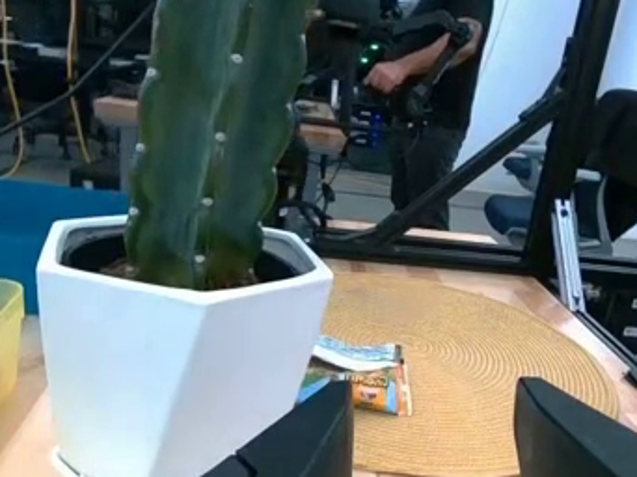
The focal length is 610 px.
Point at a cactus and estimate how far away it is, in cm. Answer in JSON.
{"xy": [233, 6], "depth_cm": 24.3}
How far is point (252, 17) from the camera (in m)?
0.25
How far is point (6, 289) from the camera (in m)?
0.43
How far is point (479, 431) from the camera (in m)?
0.46
